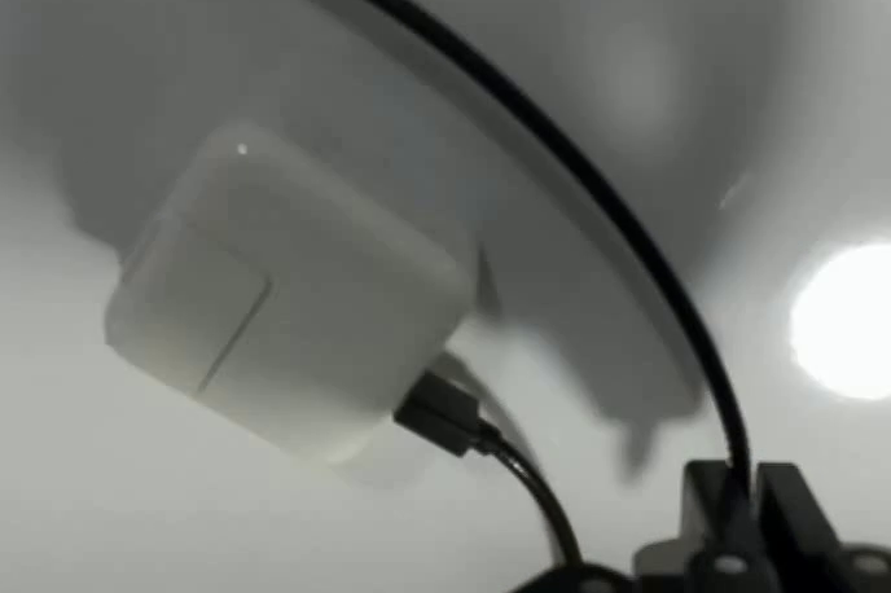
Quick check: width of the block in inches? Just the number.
1.7

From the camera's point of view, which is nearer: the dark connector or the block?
block

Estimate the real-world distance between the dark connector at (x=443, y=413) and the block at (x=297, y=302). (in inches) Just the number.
1.6

